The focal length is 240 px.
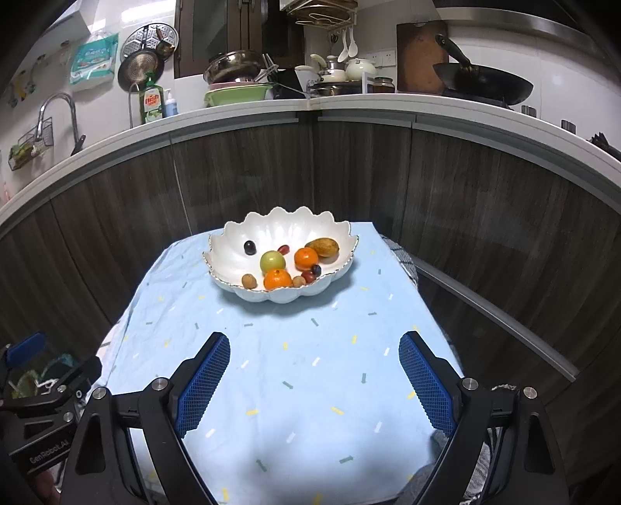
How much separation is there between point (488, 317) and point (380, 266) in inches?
11.42

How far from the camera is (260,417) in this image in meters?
0.234

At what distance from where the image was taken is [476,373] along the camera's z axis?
1.608 ft

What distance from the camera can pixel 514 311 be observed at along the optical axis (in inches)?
14.54

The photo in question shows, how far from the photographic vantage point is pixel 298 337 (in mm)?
338

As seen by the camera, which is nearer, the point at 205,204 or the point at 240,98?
the point at 205,204

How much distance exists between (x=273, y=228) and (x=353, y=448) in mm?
467

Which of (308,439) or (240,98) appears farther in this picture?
(240,98)

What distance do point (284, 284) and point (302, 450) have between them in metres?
0.253

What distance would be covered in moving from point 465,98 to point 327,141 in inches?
17.67

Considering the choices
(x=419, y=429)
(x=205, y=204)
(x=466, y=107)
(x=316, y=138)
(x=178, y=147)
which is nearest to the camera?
(x=419, y=429)

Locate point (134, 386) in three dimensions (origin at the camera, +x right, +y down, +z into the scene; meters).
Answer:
(-0.265, 0.176, 0.245)

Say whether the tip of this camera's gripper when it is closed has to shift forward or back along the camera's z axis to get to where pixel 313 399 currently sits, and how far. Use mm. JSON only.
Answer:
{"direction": "forward", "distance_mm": 126}

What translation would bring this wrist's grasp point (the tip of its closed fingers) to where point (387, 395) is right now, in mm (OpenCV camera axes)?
(89, 119, 122)

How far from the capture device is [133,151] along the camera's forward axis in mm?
431

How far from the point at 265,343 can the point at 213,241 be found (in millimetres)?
238

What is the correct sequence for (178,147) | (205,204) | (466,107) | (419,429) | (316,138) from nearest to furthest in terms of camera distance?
(419,429) < (466,107) < (178,147) < (205,204) < (316,138)

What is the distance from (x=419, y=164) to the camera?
1.499ft

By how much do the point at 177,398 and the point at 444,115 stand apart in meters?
0.524

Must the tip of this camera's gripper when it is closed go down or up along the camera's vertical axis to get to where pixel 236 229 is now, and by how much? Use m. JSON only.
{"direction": "up", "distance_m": 0.120}

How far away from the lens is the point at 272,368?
0.966ft

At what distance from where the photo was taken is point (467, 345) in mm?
501

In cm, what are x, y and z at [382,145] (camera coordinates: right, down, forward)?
(16.7, -29.7, 51.6)

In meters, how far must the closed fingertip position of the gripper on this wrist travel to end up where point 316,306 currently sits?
0.259

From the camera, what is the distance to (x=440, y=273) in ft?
1.712

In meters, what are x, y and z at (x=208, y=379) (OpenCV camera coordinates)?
(-0.043, 0.046, 0.083)

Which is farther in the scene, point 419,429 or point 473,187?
point 473,187
